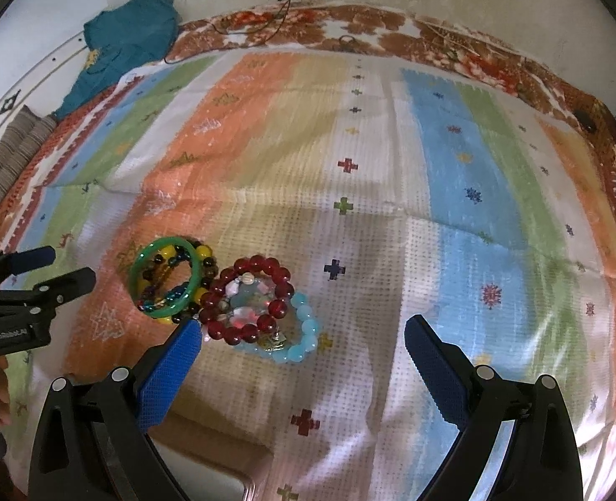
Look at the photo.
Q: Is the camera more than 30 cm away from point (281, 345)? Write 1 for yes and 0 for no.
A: 0
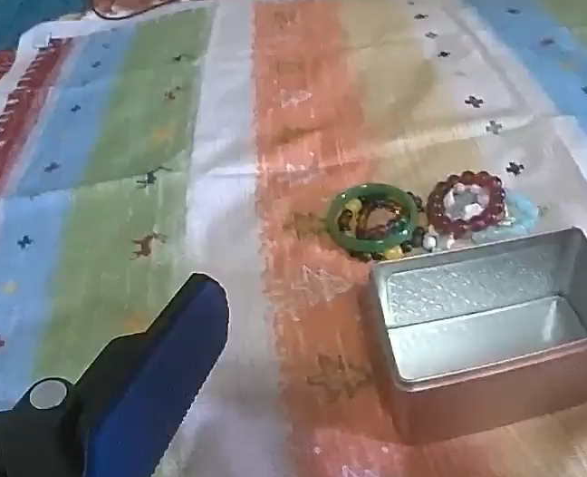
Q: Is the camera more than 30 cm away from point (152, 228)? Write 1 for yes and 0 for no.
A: 1
